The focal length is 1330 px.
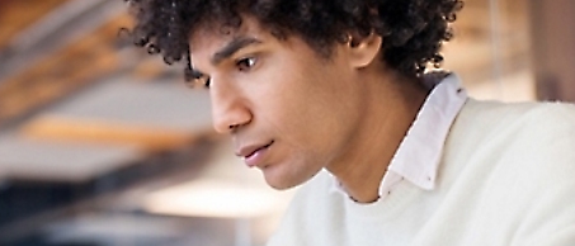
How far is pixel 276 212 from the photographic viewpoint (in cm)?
615

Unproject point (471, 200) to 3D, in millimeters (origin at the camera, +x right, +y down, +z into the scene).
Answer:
(176, 75, 1293)

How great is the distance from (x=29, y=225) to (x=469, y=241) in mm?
5460

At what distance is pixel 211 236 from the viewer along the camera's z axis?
6.29 meters

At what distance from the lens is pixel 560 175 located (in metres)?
1.15

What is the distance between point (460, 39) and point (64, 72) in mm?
2321

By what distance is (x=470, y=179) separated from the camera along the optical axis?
1291 mm

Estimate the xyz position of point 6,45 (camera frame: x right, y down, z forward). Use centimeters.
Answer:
(-121, -34, 568)

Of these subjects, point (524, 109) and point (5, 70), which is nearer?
point (524, 109)

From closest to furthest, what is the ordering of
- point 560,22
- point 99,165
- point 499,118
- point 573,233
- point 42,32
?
point 573,233, point 499,118, point 560,22, point 42,32, point 99,165

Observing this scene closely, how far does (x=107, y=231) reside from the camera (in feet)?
21.8

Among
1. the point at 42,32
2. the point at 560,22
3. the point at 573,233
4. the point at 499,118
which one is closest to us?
the point at 573,233

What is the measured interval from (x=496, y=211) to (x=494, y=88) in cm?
332

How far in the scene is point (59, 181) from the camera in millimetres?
6762

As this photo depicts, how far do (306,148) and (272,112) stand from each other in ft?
0.18

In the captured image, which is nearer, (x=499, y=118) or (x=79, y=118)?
(x=499, y=118)

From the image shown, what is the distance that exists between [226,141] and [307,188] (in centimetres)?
468

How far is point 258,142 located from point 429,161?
0.18 metres

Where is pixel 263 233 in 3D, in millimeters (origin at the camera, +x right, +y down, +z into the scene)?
(-113, 518, 6203)

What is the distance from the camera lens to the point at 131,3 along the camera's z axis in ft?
5.23

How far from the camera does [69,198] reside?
701 centimetres

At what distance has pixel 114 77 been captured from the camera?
6198mm

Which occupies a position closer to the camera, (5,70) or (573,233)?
(573,233)
